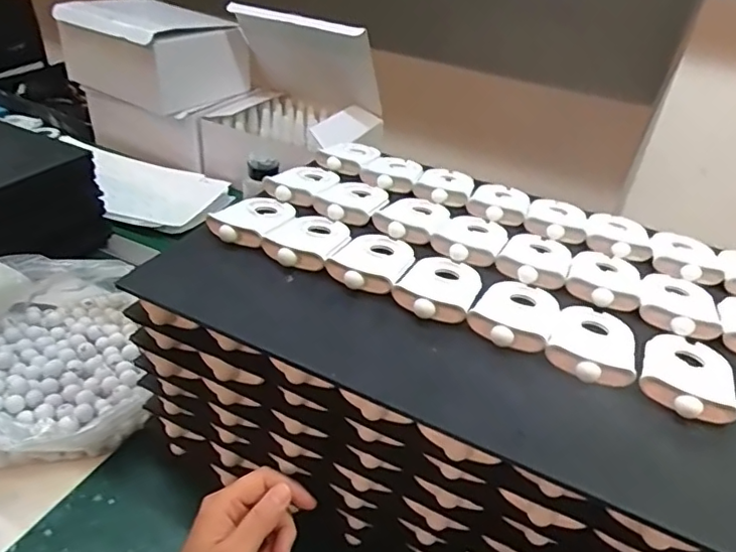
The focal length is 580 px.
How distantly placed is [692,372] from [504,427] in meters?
0.154

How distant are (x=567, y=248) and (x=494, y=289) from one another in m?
0.120

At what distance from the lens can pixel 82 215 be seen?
73.8 cm

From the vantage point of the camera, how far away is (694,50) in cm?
106.6

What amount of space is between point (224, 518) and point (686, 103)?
1.155 metres

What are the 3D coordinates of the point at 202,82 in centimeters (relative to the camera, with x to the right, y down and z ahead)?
(-26.0, -30.6, 90.7)

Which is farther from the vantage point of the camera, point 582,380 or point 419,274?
point 419,274

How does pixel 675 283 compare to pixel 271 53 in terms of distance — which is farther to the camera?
pixel 271 53

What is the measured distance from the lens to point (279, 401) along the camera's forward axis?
421 mm

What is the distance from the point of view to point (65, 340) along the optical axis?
1.865 feet

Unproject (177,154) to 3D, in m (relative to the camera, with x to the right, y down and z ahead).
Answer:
(-0.314, -0.200, 0.949)

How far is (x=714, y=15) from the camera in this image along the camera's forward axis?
102.2 centimetres

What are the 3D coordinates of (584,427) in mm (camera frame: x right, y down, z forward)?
(136, 95, 360)

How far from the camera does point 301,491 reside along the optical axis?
409 mm

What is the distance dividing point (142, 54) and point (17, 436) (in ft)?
1.911

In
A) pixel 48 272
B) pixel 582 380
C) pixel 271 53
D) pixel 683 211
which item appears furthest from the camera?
pixel 683 211

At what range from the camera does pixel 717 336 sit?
1.453ft

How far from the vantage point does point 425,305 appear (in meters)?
0.424

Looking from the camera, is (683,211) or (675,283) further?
(683,211)

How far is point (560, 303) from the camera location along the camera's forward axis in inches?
17.89

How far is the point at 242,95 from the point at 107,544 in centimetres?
74.1

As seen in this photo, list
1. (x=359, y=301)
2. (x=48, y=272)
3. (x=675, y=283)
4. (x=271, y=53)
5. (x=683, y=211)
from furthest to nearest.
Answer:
(x=683, y=211) > (x=271, y=53) > (x=48, y=272) > (x=675, y=283) > (x=359, y=301)

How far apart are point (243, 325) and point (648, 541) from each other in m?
0.281
